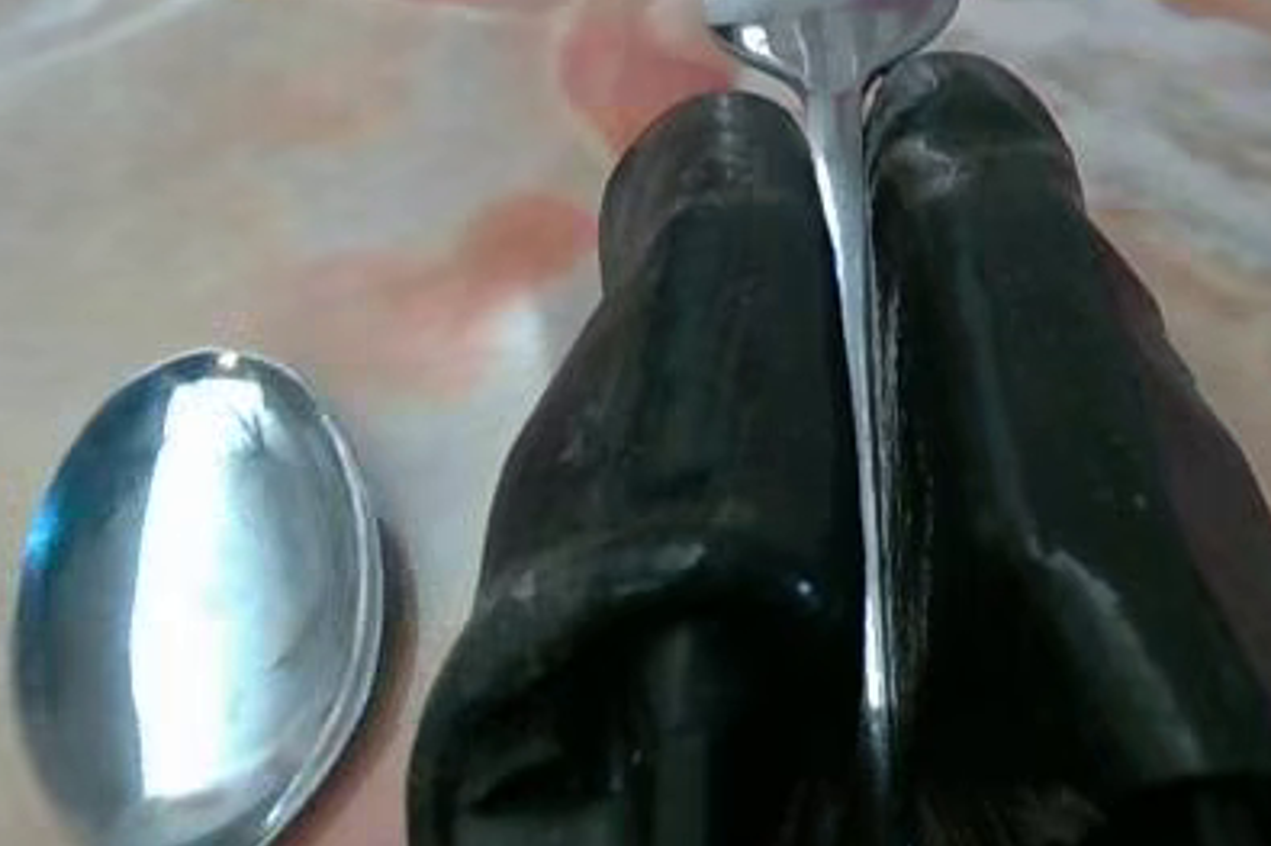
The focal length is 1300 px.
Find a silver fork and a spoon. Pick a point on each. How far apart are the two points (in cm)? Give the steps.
Silver fork: at (818, 4), depth ≈ 11.1 cm
Spoon: at (194, 622), depth ≈ 14.1 cm
Offset in the image plane ≈ 9.1 cm
Depth offset = 14.1 - 11.1 = 3.0 cm
Distance = √(offset in the image plane² + depth offset²) = √(9.1² + 3.0²) = 9.6 cm
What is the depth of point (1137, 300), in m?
0.075
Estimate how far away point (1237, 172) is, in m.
0.202
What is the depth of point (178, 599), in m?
0.143
